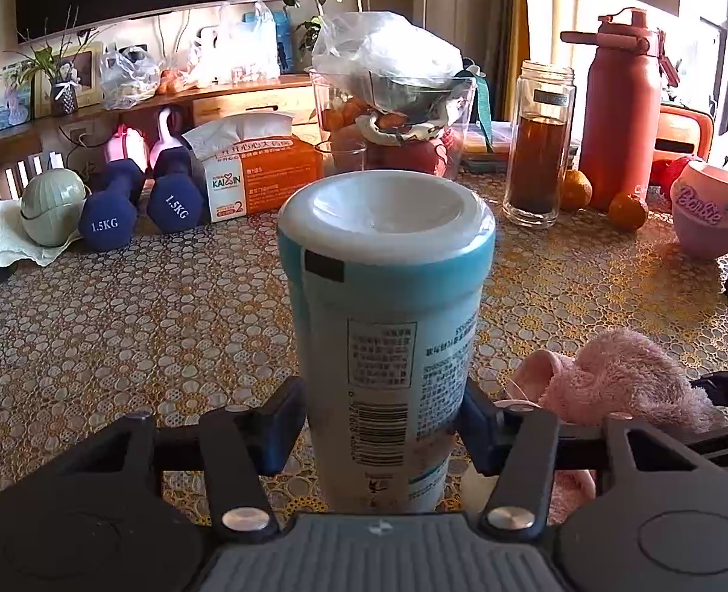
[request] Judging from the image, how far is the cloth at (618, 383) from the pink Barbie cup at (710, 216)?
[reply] 31.7 centimeters
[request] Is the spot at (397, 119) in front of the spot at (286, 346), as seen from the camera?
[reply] No
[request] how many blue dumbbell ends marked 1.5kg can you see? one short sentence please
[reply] there are two blue ends marked 1.5kg.
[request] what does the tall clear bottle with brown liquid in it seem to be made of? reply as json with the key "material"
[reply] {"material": "glass"}
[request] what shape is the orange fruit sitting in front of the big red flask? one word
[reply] round
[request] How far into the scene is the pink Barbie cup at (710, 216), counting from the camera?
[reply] 36.1 centimeters
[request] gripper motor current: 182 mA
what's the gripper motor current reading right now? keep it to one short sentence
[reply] the gripper motor current is 182 mA.
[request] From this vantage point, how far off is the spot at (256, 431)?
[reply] 9.7 centimeters
